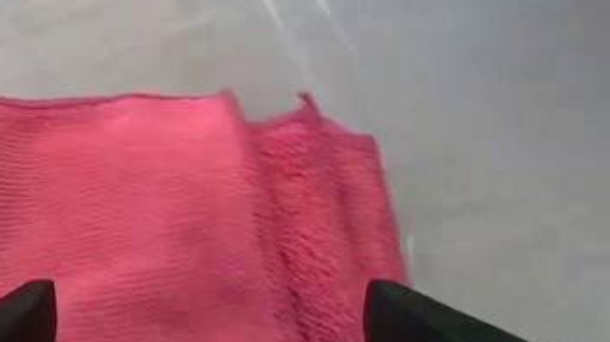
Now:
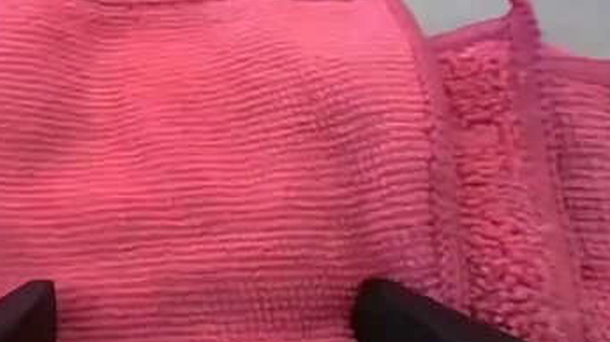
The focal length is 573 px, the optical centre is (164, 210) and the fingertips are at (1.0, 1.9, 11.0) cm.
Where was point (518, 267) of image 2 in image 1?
[320, 263]
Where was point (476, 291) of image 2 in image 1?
[297, 281]
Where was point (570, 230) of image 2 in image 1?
[348, 240]
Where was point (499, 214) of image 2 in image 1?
[306, 231]
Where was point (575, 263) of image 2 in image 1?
[353, 260]
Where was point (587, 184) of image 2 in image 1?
[358, 212]
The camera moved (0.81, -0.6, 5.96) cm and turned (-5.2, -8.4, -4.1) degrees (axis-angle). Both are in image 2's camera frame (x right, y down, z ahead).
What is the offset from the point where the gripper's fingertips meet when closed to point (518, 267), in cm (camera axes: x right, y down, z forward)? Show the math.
In image 1: (320, 263)
Lens distortion: small
Without the rotation = (320, 263) rotated by (5.2, 8.4, 4.1) degrees = (411, 227)
Disparity in x = 411 - 518 = -107 px
Pixels from centre = 411 - 164 = 247 px
Depth = (focal length × move right - pixels from centre × move ahead) / disparity = (573 × 0.81 - 247 × 5.96) / (-107) = (464.13 - 1472.12) / (-107) = -1007.99 / (-107) = 9.4 cm
Right of the camera = (x - centre x) × depth / focal length = (518 - 164) × 9.4 / 573 = 5.8 cm
Down from the camera = (y - centre y) × depth / focal length = (267 - 210) × 9.4 / 573 = 0.9 cm
Offset = (right, down, depth) - fingertips = (5.8, 0.9, 9.4) - (1.0, 1.9, 11.0) = (4.8, -1.0, -1.6) cm
Between the fingers? maybe
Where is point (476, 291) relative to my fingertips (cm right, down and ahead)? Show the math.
In image 1: (297, 281)
Lens distortion: small
Without the rotation = (297, 281) rotated by (5.2, 8.4, 4.1) degrees = (384, 243)
Disparity in x = 384 - 476 = -92 px
Pixels from centre = 384 - 164 = 220 px
Depth = (focal length × move right - pixels from centre × move ahead) / disparity = (573 × 0.81 - 220 × 5.96) / (-92) = (464.13 - 1311.2) / (-92) = -847.07 / (-92) = 9.2 cm
Right of the camera = (x - centre x) × depth / focal length = (476 - 164) × 9.2 / 573 = 5.0 cm
Down from the camera = (y - centre y) × depth / focal length = (291 - 210) × 9.2 / 573 = 1.3 cm
Offset = (right, down, depth) - fingertips = (5.0, 1.3, 9.2) - (1.0, 1.9, 11.0) = (4.0, -0.6, -1.8) cm
Between the fingers? maybe
